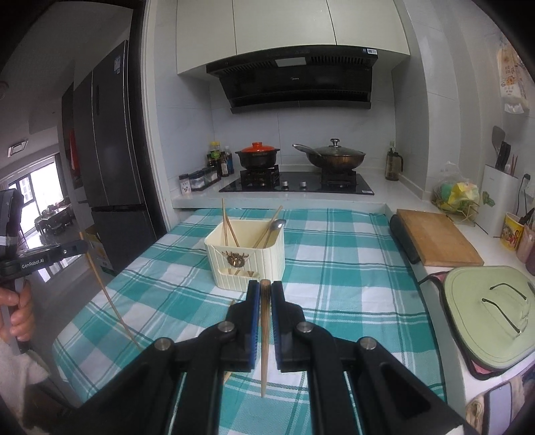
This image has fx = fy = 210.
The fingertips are 23.9 centimetres off the table.
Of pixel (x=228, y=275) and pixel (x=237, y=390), pixel (x=228, y=275) is higher.
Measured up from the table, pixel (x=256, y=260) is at 9.5 centimetres.
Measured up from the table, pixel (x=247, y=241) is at 6.8 centimetres.
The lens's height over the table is 33.2 centimetres.
